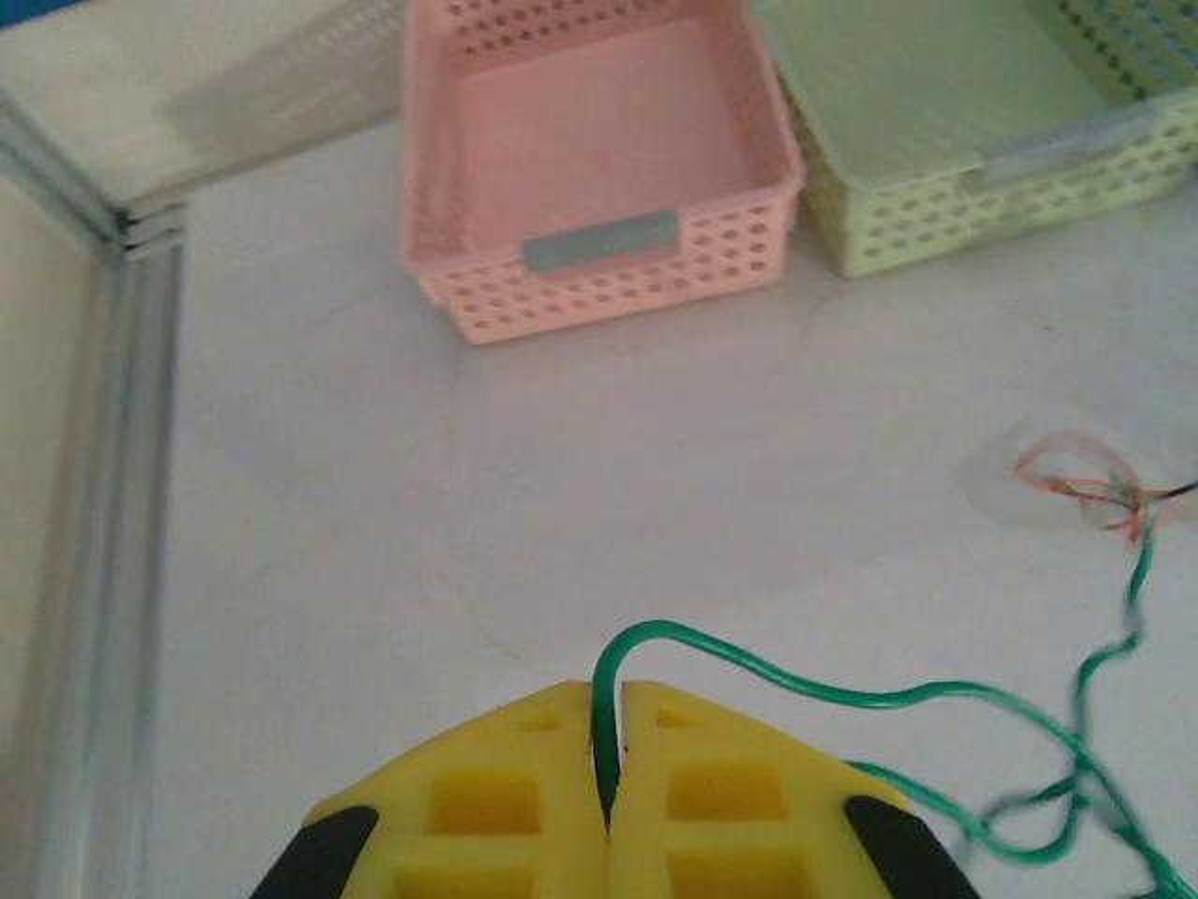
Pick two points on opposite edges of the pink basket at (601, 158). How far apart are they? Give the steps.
Physical size ≈ 22.1 cm
Edges: (405, 171), (802, 171)
Size in the image = 802 - 405 = 397 px
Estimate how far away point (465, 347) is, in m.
0.454
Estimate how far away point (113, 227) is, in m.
0.610
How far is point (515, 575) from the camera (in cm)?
38.0
